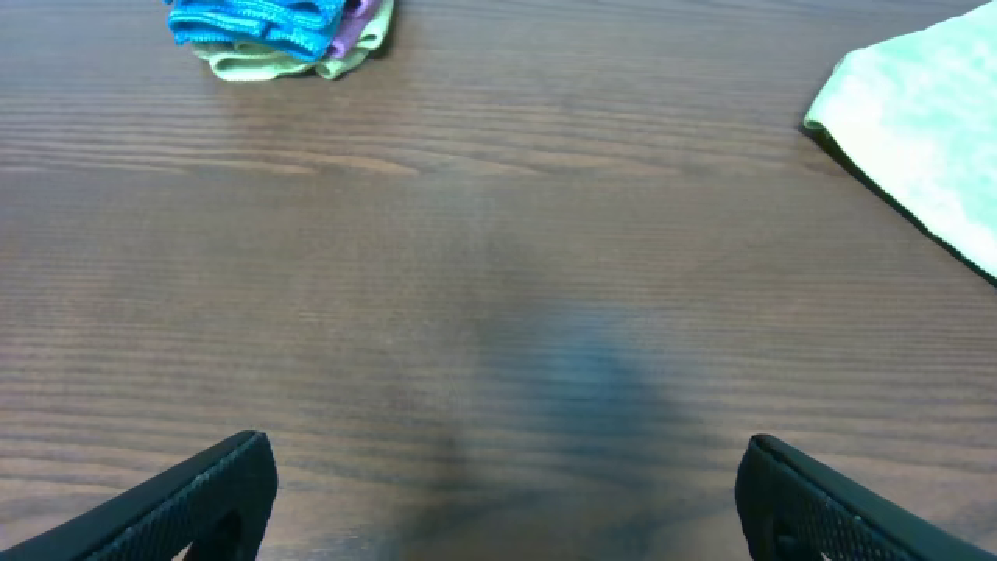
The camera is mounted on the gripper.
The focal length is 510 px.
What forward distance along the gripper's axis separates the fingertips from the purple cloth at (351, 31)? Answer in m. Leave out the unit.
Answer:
0.322
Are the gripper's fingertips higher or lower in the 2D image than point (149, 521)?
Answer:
higher
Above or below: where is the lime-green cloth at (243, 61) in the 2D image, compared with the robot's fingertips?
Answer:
above
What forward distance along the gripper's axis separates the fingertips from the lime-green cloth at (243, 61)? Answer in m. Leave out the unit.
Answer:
0.304
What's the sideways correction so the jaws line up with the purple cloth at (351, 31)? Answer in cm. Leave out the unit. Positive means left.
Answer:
10.5
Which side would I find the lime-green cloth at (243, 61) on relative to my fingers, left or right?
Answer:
left
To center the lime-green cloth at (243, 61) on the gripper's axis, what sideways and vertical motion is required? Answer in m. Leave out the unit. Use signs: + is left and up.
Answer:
0.177, 0.056
